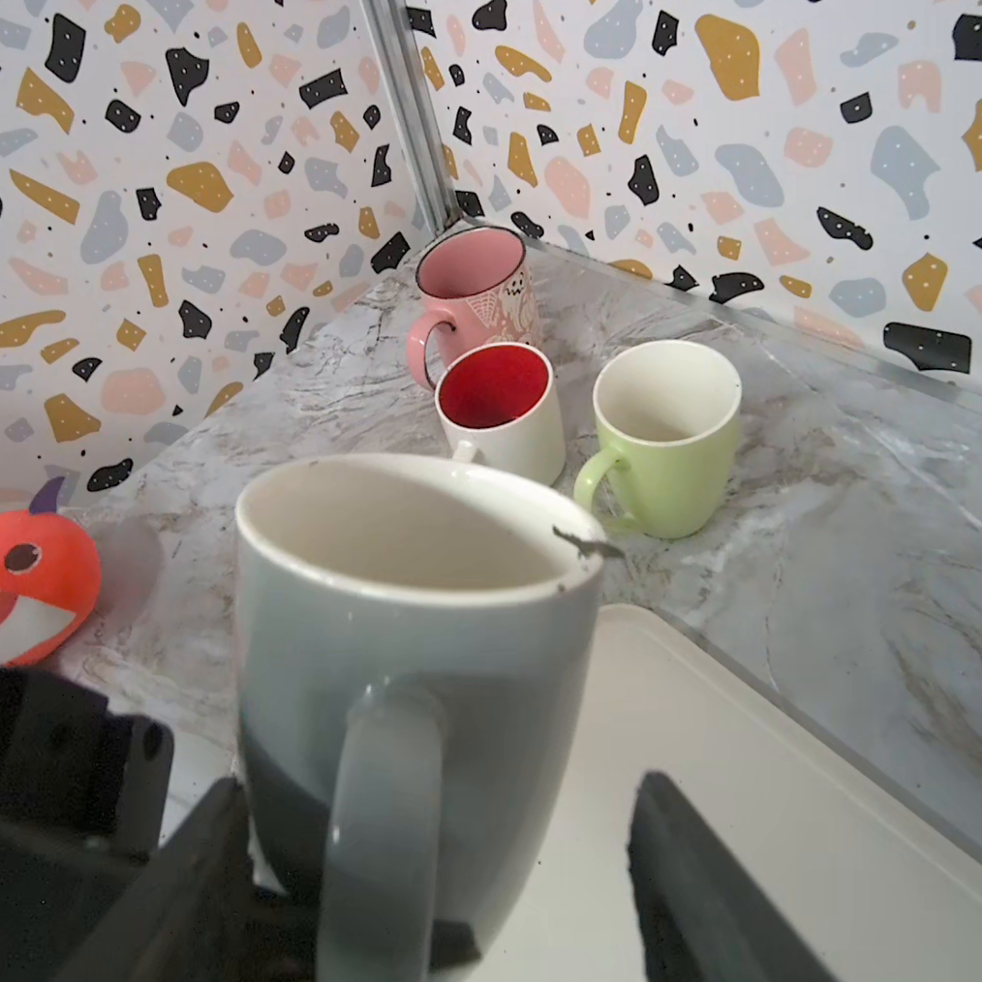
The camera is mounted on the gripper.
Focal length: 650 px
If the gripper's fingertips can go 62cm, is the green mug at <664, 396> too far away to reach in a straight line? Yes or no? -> No.
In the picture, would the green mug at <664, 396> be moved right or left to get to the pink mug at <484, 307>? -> Left.
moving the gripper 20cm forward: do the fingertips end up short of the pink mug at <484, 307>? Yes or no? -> Yes.
